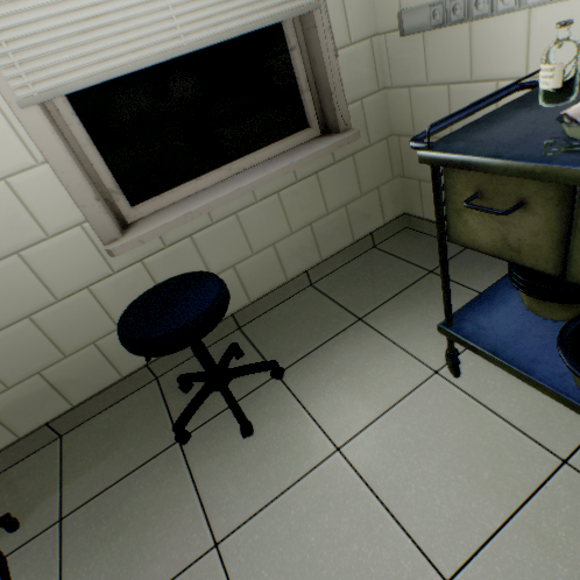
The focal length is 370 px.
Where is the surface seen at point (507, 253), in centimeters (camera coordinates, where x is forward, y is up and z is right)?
(92, 9, 56)

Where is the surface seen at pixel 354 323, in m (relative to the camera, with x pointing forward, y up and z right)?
(1.86, -0.17, 0.33)

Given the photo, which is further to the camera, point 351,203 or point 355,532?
point 351,203

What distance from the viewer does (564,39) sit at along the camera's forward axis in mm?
1221

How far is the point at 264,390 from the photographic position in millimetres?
1692

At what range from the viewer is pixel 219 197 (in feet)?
5.64

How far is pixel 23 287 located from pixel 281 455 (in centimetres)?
124

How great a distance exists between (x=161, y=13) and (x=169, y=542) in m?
1.89

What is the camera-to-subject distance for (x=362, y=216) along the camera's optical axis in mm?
2275

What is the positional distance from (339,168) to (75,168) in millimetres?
1265

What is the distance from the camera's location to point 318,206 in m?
2.10

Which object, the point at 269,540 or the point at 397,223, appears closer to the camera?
the point at 269,540

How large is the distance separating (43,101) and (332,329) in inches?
57.8

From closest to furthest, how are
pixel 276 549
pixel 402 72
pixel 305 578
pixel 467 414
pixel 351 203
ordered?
1. pixel 305 578
2. pixel 276 549
3. pixel 467 414
4. pixel 402 72
5. pixel 351 203

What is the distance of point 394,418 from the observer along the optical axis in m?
1.37

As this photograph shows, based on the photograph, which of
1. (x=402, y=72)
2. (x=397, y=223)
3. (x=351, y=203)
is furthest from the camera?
(x=397, y=223)

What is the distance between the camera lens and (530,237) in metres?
0.84

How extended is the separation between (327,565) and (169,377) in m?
1.22

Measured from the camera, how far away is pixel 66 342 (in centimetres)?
175

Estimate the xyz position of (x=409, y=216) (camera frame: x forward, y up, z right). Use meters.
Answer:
(2.37, 0.48, 0.78)

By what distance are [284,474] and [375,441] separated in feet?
1.14

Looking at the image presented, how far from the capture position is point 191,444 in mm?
1582
